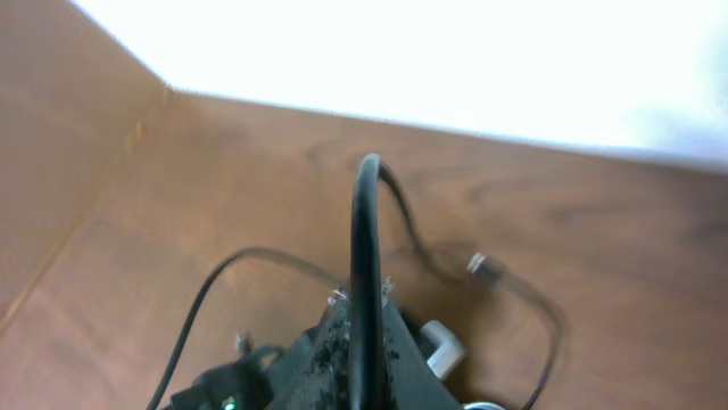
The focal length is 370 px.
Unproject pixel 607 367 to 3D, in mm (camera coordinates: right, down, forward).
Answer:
(255, 169, 377)

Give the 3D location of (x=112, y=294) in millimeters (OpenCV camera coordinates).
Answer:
(-480, 176, 707)

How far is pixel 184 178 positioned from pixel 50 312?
0.39 meters

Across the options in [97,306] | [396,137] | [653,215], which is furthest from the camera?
[97,306]

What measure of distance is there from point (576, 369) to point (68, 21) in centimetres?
105.0

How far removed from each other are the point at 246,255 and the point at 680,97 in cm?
60.2

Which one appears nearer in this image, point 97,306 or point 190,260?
point 190,260

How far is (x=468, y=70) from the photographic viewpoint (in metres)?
0.45

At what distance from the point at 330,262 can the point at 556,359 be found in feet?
1.02

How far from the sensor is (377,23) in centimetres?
44.2

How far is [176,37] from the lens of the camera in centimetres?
68.8

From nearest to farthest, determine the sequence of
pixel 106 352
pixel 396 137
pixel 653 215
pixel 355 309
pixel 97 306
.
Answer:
1. pixel 355 309
2. pixel 653 215
3. pixel 396 137
4. pixel 106 352
5. pixel 97 306

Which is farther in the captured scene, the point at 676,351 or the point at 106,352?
the point at 106,352

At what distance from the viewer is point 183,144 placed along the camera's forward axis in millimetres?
819

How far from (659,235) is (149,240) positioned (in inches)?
32.24

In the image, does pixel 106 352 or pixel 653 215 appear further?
pixel 106 352

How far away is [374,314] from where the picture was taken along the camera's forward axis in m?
0.07

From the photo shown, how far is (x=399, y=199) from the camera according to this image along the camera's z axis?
0.54 metres

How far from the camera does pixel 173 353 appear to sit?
593mm

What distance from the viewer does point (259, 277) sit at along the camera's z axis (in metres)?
0.59

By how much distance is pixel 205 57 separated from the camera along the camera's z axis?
71.6 centimetres

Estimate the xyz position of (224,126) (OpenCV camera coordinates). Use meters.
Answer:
(-0.291, -0.163, 0.788)

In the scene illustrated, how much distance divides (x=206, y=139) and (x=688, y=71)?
30.76 inches
